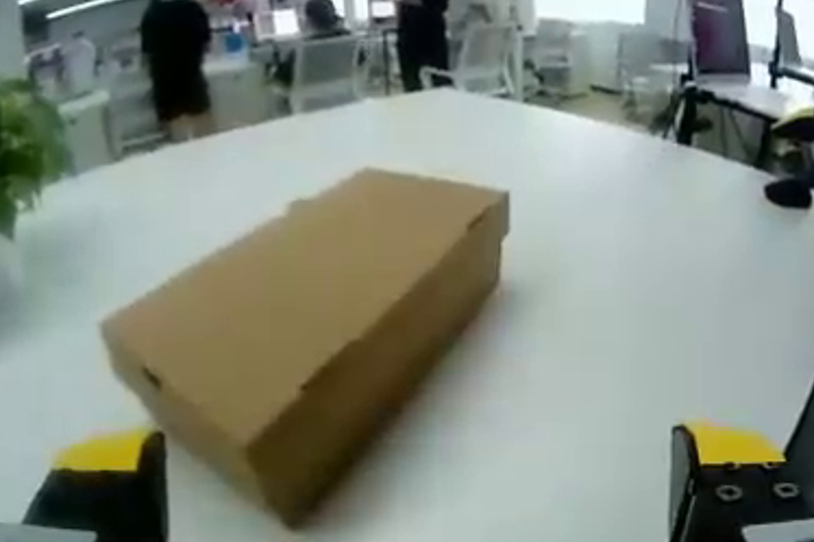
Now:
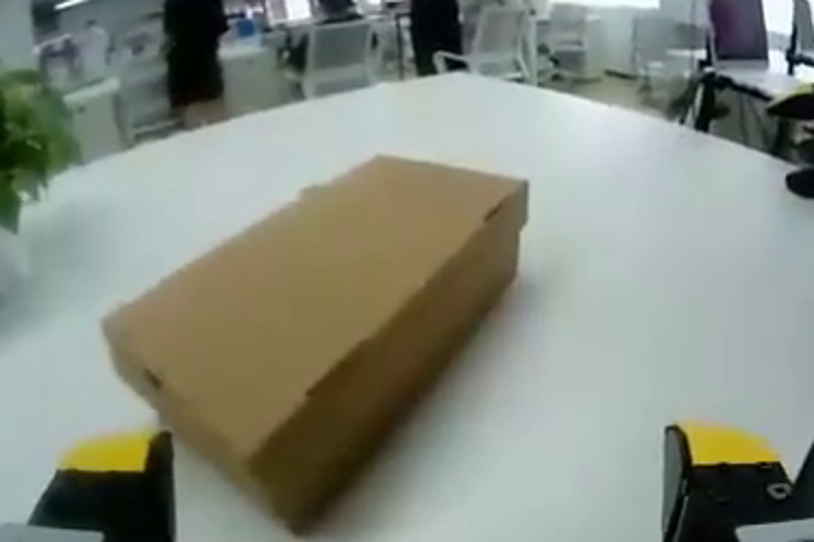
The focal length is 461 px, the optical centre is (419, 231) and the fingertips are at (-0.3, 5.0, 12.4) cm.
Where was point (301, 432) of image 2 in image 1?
[293, 428]
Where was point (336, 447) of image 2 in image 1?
[323, 450]
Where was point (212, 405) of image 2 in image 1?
[208, 402]
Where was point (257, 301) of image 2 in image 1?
[250, 305]
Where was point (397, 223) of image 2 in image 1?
[383, 233]
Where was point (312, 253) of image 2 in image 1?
[301, 261]
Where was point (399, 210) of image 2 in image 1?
[383, 221]
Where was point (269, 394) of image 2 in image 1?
[264, 390]
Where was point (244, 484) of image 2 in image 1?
[239, 478]
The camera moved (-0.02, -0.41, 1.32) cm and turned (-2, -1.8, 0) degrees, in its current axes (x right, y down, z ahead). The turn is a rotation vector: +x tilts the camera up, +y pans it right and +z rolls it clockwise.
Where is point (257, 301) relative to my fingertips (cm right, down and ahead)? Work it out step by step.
In image 1: (250, 305)
Lens distortion: too large to triangulate
Depth ≈ 24.9 cm
Right of the camera ≈ -9.2 cm
Down from the camera ≈ 4.0 cm
From the fingertips = (right, down, depth) - fingertips = (-9.2, 4.0, 24.9) - (-0.3, 5.0, 12.4) = (-8.9, -1.0, 12.5) cm
Between the fingers? no
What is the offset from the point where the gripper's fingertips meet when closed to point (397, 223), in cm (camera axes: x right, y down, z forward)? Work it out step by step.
In image 1: (383, 233)
Lens distortion: small
Corrected for the turn = (383, 233) rotated by (2, 1.8, 0) degrees = (398, 217)
Shift in y = 217 - 223 = -6 px, too small to triangulate
Depth ≈ 32.2 cm
Right of the camera = (x - centre x) × depth / focal length = (397 - 419) × 32.2 / 461 = -1.5 cm
Down from the camera = (y - centre y) × depth / focal length = (223 - 231) × 32.2 / 461 = -0.6 cm
From the fingertips = (right, down, depth) - fingertips = (-1.5, -0.6, 32.2) - (-0.3, 5.0, 12.4) = (-1.2, -5.6, 19.8) cm
Between the fingers? no
